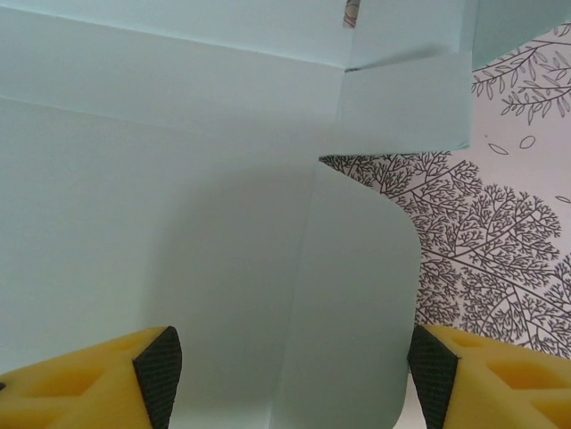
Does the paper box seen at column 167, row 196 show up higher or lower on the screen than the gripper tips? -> Higher
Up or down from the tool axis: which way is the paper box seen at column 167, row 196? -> Up
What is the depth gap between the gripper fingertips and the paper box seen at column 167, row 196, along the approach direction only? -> 46 millimeters
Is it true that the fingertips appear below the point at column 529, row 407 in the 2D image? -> No
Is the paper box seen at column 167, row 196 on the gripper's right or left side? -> Left
